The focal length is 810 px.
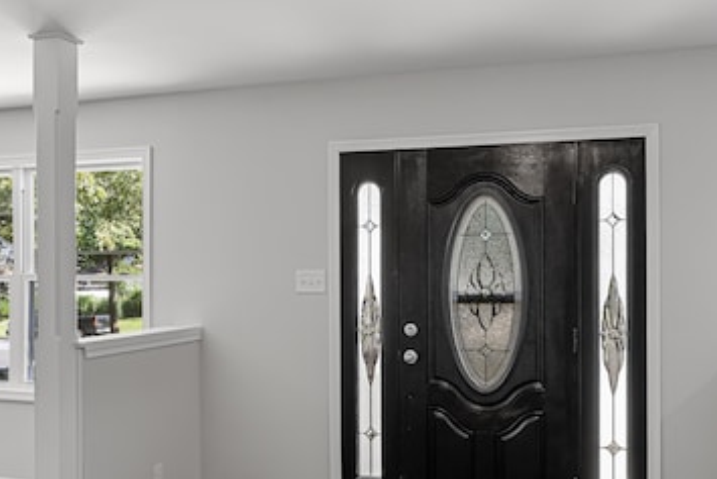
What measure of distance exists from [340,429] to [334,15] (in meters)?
2.18

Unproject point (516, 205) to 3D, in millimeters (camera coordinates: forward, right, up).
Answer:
(4097, 800, 172)

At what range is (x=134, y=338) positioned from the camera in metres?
4.04

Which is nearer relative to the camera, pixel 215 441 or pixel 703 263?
pixel 703 263

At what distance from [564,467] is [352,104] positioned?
2199 millimetres

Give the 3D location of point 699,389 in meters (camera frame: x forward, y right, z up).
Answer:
(3.77, 1.62, -0.71)

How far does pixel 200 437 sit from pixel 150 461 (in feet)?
1.61

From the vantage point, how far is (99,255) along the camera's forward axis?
505cm

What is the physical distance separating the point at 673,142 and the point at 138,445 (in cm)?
303

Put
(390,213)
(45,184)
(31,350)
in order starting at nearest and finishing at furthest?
(45,184) → (390,213) → (31,350)

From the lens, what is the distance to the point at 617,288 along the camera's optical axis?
3.93 meters

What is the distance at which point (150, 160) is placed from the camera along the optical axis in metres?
4.85

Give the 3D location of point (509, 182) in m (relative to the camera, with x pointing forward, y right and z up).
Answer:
(4.10, 0.77, 0.28)

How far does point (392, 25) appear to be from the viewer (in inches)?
139

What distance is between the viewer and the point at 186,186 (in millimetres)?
4772

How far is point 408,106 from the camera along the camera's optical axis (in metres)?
4.34

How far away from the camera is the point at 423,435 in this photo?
13.8 ft

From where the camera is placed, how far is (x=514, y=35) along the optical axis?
3662mm

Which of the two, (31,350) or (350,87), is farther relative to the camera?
(31,350)

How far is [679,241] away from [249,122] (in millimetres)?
2398

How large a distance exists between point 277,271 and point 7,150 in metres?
2.08

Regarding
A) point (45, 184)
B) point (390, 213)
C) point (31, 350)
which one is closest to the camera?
point (45, 184)
